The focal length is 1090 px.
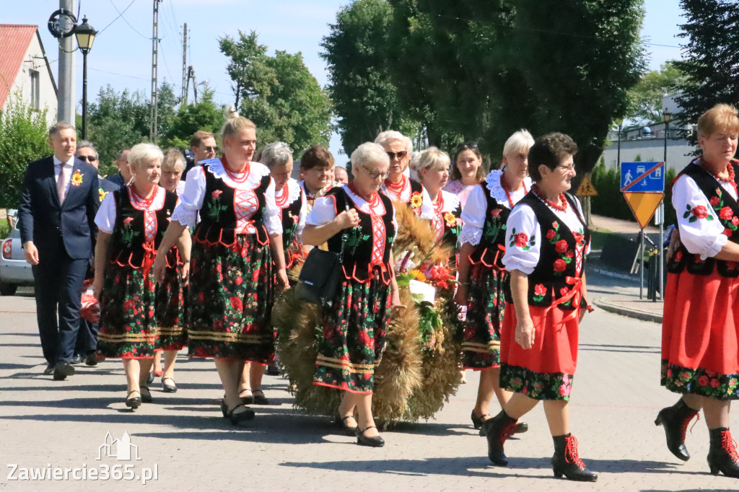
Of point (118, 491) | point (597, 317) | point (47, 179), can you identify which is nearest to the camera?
point (118, 491)

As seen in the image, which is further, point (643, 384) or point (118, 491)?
point (643, 384)

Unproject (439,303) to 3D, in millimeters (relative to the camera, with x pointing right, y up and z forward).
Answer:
(464, -383, 7250)

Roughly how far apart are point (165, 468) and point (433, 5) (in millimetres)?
44506

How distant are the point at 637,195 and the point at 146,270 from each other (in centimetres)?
1313

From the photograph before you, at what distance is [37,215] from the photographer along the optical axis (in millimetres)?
9312

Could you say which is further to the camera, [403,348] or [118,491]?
[403,348]

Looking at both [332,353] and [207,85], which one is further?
[207,85]

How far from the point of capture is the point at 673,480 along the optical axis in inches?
227

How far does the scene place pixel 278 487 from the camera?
5398 millimetres

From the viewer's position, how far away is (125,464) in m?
5.83

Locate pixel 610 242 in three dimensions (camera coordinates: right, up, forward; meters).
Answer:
(6.92, 0.09, 31.25)

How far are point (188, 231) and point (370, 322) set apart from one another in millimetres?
2346

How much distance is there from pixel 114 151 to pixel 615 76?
1312 inches

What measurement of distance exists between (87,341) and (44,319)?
1171mm

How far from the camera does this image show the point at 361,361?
6.61 m

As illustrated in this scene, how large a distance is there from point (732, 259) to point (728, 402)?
0.82m

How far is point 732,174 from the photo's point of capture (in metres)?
5.97

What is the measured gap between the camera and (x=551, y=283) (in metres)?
5.66

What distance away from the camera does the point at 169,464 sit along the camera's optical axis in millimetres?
5863

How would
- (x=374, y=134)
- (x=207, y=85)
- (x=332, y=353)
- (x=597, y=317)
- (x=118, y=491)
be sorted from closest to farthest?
(x=118, y=491) < (x=332, y=353) < (x=597, y=317) < (x=207, y=85) < (x=374, y=134)

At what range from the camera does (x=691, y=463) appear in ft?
20.5

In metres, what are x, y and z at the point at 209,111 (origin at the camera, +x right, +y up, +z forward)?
(-6.38, 5.37, 43.38)
